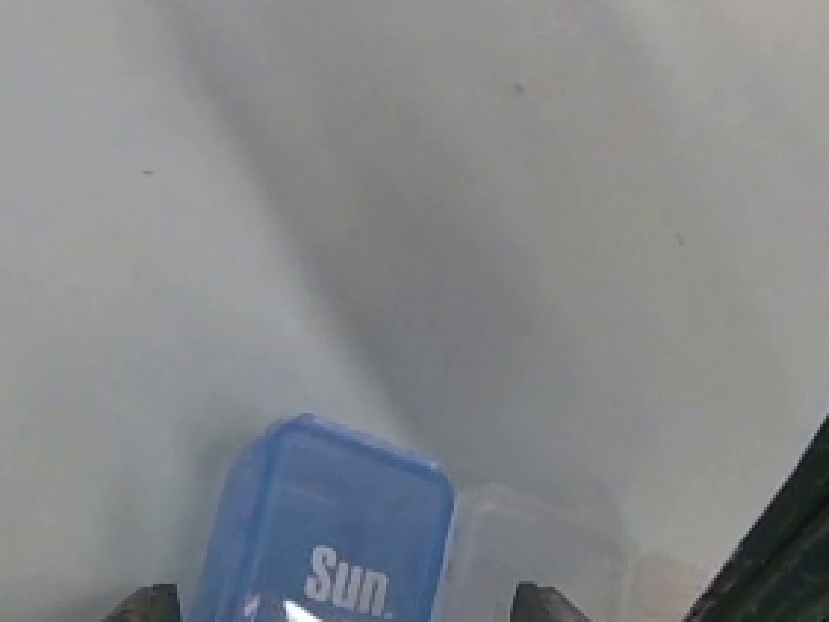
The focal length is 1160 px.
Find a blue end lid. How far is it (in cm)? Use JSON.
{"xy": [311, 605], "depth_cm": 13.8}
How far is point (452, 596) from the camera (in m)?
0.172
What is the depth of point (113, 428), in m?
0.156
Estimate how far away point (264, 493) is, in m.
0.140
